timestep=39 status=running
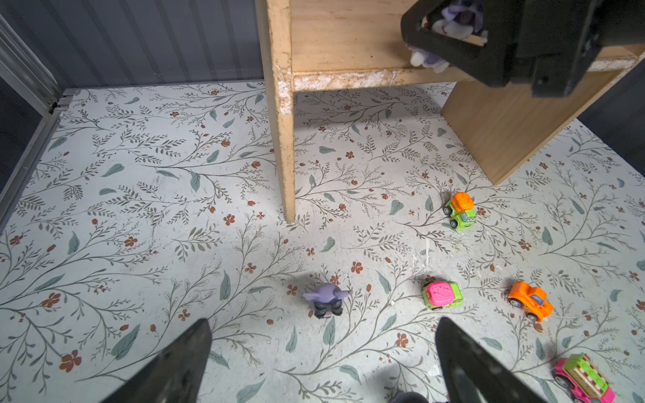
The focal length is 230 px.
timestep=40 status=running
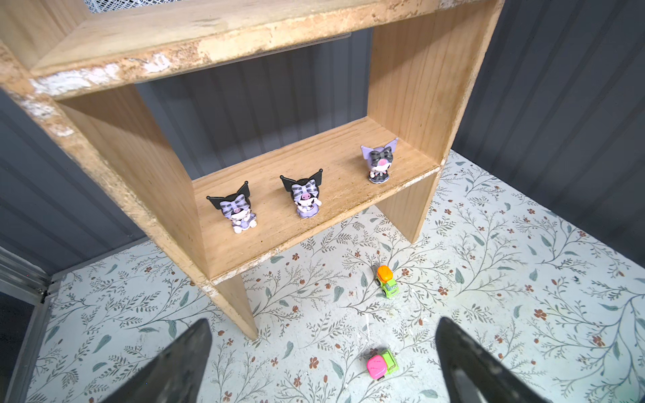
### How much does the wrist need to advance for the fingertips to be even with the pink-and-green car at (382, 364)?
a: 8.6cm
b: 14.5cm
b

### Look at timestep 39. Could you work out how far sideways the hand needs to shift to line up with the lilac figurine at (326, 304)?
0.6cm to the right

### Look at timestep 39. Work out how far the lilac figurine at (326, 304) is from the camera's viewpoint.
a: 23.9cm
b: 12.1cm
a

